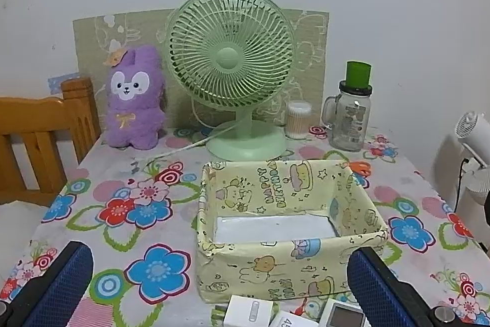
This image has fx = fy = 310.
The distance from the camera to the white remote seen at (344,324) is 26.5 cm.
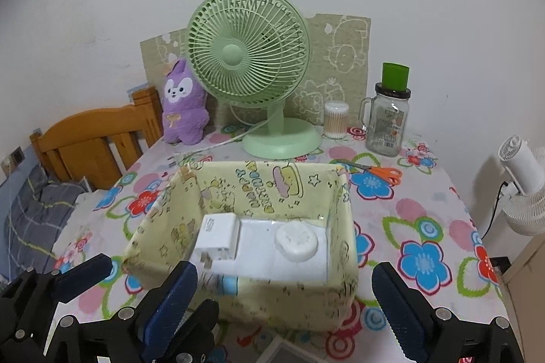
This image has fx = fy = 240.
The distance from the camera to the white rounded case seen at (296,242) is 26.8 cm.
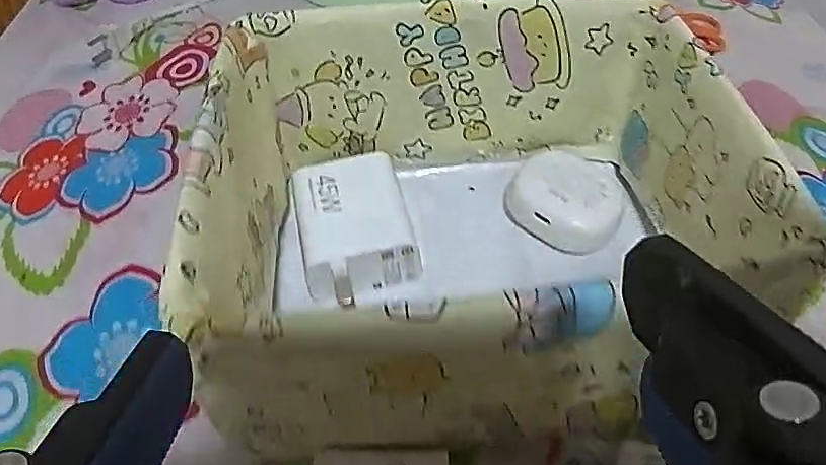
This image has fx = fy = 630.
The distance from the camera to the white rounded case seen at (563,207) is 26.7 cm.
